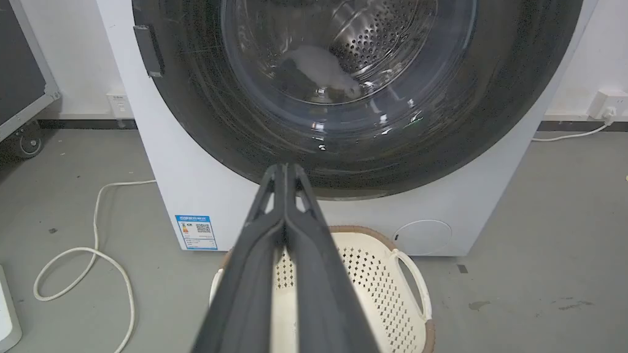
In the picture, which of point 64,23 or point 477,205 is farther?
point 64,23

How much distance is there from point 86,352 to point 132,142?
2.340ft

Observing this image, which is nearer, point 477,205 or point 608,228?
point 477,205

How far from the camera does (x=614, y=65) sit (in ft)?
3.109

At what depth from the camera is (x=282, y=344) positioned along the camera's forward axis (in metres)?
0.516

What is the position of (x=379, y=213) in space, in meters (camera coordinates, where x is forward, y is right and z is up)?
(0.570, 0.120, -0.068)

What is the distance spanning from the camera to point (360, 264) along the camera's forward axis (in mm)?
590

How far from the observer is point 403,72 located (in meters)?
0.433

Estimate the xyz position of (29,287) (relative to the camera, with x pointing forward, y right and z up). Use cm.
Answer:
(59.1, -61.4, -24.4)

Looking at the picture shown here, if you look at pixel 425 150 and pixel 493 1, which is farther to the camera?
pixel 425 150

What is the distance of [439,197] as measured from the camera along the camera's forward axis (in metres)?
0.546

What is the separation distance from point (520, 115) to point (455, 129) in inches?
2.98

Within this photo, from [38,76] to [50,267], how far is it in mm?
673

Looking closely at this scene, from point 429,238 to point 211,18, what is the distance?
1.806 ft

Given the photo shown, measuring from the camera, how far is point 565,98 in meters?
1.015

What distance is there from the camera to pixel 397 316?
1.689ft

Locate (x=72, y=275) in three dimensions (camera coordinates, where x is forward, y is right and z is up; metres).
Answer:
(0.616, -0.531, -0.221)

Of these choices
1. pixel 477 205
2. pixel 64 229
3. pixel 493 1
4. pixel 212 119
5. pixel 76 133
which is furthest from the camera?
pixel 76 133

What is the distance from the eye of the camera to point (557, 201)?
836 millimetres

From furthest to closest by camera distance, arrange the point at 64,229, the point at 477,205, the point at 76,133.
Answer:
the point at 76,133 > the point at 64,229 > the point at 477,205

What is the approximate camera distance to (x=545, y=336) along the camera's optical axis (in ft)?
1.883

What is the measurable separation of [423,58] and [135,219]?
2.464 feet

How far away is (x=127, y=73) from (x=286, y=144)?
243 mm
